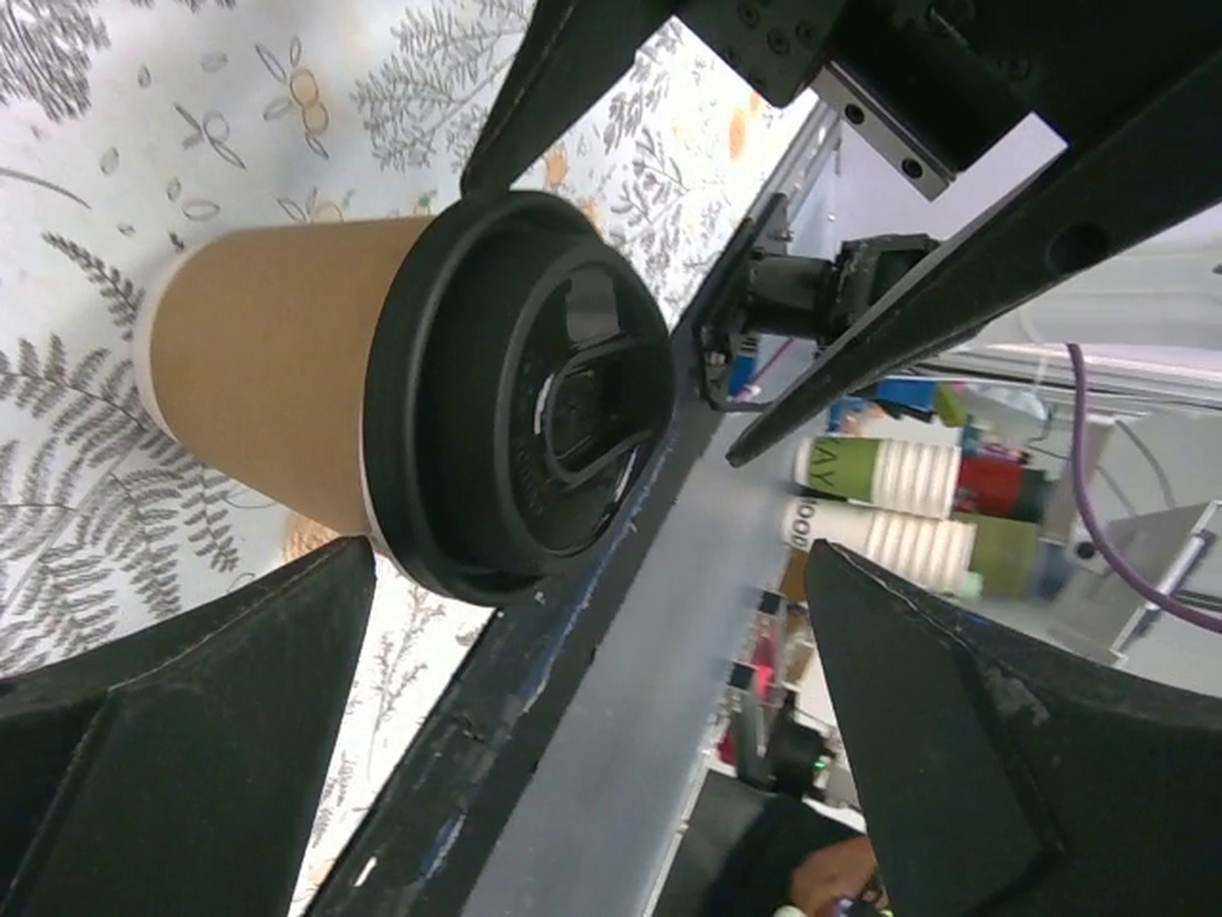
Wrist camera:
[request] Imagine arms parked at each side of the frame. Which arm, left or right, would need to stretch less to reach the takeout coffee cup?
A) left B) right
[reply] A
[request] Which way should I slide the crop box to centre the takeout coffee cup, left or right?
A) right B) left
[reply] B
